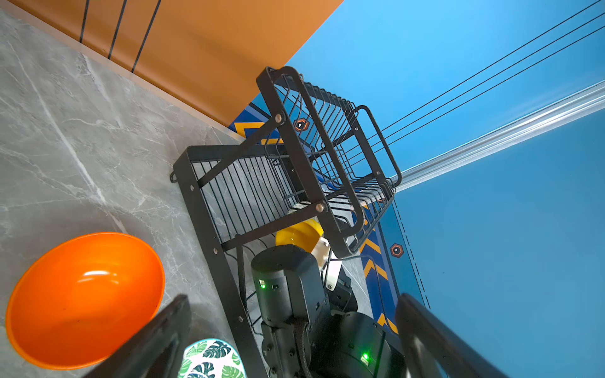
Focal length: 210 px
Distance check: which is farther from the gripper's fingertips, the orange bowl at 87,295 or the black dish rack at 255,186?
black dish rack
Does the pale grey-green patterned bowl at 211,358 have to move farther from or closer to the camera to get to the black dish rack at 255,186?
farther
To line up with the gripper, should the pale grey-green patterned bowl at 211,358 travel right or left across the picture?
right
